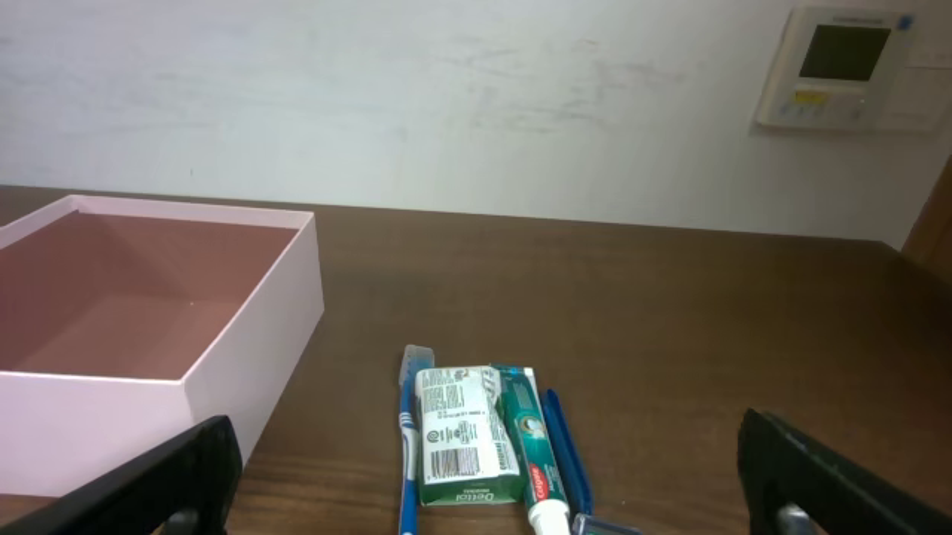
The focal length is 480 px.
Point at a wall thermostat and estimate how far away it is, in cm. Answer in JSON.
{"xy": [844, 67], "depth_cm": 53.5}
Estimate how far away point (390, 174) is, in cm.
60.5
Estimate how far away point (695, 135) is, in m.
0.579
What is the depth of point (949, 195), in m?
0.597
